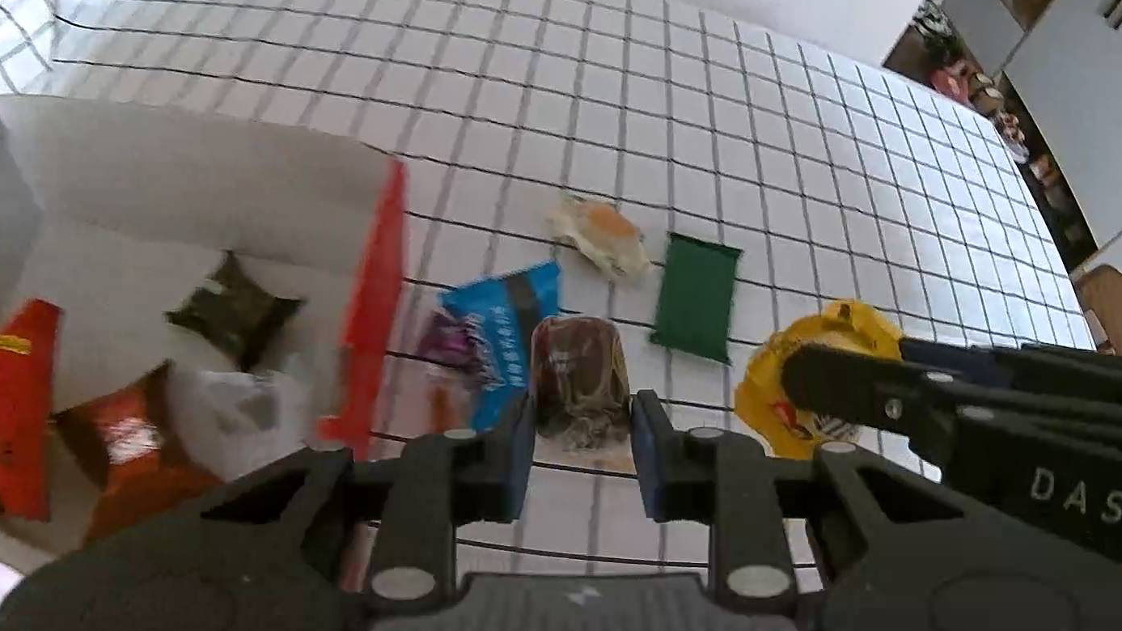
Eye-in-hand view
Question: Along whichever side is longest, how long is the brown snack @ (578, 386)? Roughly is fine.
Answer: 4 cm.

Question: Depth to the brown snack @ (578, 386), please. Roughly is fine.
Answer: 15 cm.

